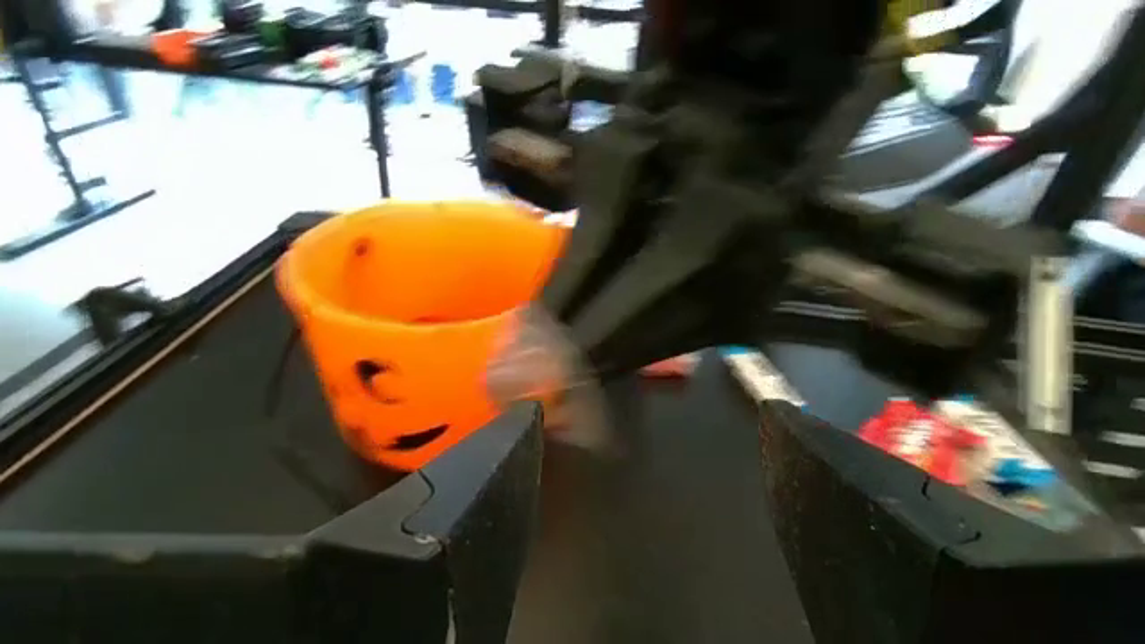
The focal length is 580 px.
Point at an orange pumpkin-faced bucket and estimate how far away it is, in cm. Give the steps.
Pixel: (407, 279)
Endpoints: (347, 441), (439, 204)
Size in pixels = √((439 − 347)² + (441 − 204)²) = 254 px
Real size ≈ 17.8 cm
Distance = focal length × real size / size in pixels = 580 × 17.8 / 254 = 40.6 cm
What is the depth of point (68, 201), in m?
2.515
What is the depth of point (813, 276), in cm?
16.5
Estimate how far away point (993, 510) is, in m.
0.063
